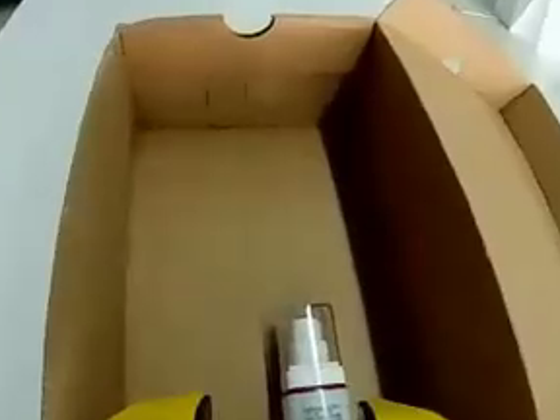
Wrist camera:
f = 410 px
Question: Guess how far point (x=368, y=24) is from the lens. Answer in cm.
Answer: 22.4 cm.

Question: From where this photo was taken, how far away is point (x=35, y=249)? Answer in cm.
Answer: 21.8 cm.

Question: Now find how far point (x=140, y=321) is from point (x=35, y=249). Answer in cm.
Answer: 8.6 cm.

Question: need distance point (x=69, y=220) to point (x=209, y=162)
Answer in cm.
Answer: 13.5 cm.

